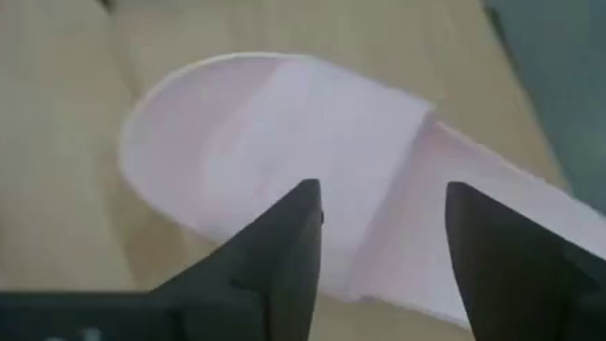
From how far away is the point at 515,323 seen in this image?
0.237ft

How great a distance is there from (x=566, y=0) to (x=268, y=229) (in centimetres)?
154.9

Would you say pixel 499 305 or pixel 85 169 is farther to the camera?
pixel 85 169

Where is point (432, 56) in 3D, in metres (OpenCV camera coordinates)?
(0.073, -0.064, 0.247)

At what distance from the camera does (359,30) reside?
0.814ft

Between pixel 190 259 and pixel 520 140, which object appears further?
pixel 190 259

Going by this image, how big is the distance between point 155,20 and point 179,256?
20.3cm

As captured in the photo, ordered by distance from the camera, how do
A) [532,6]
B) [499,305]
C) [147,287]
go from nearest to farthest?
[499,305], [147,287], [532,6]

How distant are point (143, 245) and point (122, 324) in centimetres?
37.0

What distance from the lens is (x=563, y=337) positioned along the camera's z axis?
60 millimetres

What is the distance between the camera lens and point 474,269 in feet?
0.288

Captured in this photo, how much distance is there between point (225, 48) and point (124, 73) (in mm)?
187

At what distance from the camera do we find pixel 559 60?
126.8 cm

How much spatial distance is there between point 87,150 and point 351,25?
25.9cm

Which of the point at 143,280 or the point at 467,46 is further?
the point at 143,280

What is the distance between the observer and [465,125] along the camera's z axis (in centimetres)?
24.3

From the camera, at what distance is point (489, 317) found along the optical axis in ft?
0.269

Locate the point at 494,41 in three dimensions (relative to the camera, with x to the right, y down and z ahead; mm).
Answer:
(111, -74, 246)

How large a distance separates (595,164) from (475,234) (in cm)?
140.8

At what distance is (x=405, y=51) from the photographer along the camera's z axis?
0.247 metres

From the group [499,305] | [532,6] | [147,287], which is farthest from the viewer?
[532,6]

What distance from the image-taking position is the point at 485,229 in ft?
0.269

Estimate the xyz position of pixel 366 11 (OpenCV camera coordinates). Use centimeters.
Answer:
(3.6, -9.0, 24.9)
